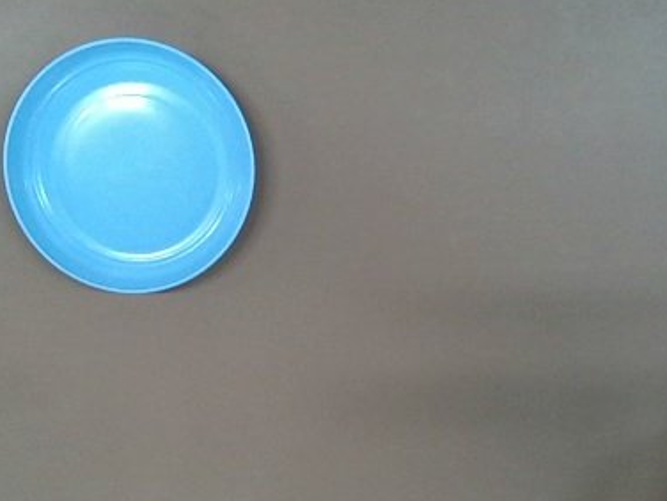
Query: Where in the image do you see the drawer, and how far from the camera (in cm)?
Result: not visible
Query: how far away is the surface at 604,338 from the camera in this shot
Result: around 61.1cm
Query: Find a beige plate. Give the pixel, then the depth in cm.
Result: not in view
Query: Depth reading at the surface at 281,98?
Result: around 55.4cm
